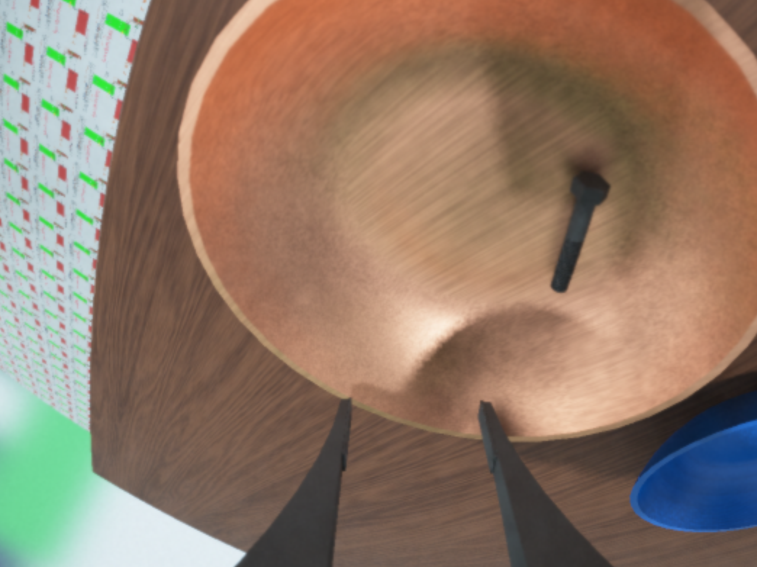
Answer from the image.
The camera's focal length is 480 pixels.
How should I move, left or right, to get my gripper in line with the bolt?
A) left B) right
-> B)
gripper cam: up or down to line up with the bowl seen at 456,168?
A) down B) up
-> B)
Compute the distance from the fingertips to the bowl seen at 746,463.
A) 52.3 inches B) 25.9 inches C) 12.8 inches D) 6.3 inches
-> D)
how much to nudge the hand left or right for the bowl seen at 456,168
(Unit: inches)
-> right: 0.3 inches
